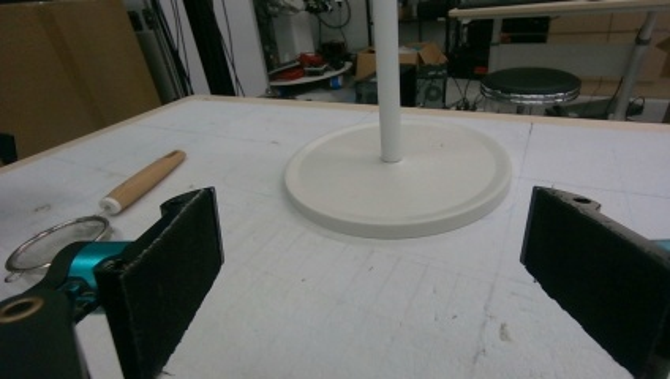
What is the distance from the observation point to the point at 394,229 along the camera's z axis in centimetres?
24.0

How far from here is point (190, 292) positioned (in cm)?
7.7

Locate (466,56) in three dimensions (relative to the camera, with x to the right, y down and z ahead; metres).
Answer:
(1.053, -1.066, 2.705)

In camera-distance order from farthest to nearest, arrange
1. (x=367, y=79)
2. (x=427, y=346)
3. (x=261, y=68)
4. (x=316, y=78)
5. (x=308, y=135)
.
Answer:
1. (x=316, y=78)
2. (x=261, y=68)
3. (x=367, y=79)
4. (x=308, y=135)
5. (x=427, y=346)

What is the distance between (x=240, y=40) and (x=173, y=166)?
2.302m

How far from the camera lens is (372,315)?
191mm

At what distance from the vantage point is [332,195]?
28.1cm

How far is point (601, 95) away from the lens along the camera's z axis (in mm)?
1548

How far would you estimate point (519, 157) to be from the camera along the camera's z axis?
1.048 feet

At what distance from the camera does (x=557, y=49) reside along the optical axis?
1515 millimetres

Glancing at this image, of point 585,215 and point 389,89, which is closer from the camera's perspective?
point 585,215

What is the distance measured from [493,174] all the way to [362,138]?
145mm

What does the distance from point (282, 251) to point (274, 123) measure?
0.934ft

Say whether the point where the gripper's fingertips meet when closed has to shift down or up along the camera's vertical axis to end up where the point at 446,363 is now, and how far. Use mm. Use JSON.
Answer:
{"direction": "down", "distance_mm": 74}

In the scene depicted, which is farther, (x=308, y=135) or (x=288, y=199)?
(x=308, y=135)

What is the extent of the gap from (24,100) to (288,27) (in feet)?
6.683

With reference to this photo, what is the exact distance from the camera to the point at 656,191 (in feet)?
0.815

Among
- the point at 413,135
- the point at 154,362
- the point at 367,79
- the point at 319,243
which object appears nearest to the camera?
the point at 154,362

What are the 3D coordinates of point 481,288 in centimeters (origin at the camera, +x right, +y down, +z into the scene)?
(8.5, 5.6, 19.6)

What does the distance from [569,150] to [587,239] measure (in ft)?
0.981

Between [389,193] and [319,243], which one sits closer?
[319,243]

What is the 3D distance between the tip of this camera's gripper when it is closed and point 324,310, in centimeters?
10.6

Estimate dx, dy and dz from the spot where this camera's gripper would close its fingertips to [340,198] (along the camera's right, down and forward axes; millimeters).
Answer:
(-4, -2, 163)

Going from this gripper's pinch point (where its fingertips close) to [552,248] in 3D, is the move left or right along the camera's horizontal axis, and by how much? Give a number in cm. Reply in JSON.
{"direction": "right", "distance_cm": 4.5}

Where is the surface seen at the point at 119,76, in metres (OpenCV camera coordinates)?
(-1.152, -0.611, 1.826)

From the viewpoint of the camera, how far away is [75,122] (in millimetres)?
1678

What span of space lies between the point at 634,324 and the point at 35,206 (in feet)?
1.562
